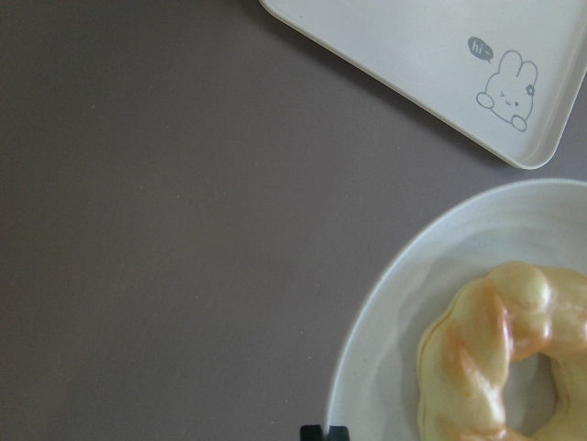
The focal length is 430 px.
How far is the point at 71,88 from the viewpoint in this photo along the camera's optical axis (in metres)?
0.28

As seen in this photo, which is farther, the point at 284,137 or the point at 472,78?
the point at 472,78

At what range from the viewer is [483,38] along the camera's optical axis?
374mm

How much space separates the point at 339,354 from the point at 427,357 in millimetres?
182

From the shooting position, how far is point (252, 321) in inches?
12.70

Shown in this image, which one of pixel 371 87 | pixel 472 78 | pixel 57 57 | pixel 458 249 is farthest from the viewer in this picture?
pixel 472 78

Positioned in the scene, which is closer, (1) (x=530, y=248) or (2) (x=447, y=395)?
(2) (x=447, y=395)

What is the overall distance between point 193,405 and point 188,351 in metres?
0.04

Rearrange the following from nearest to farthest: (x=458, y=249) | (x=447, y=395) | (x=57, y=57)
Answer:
(x=447, y=395)
(x=458, y=249)
(x=57, y=57)

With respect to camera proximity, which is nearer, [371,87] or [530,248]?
[530,248]

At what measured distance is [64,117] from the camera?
0.928 feet

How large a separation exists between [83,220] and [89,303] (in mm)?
57

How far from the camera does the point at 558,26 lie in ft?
1.31

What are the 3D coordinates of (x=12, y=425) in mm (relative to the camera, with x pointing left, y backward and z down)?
(186, -279, 134)

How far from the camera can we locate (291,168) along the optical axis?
0.33 meters

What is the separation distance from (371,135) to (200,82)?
0.14 metres

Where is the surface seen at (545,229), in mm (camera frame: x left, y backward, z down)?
(-112, -190, 3)

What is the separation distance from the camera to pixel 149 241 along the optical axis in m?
0.30

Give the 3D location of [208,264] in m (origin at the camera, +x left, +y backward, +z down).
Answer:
(0.062, -0.312, 0.030)

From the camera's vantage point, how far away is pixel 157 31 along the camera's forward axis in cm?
29.8

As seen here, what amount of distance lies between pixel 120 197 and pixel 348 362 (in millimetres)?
200

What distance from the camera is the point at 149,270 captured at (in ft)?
0.99

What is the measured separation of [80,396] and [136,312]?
6.6cm
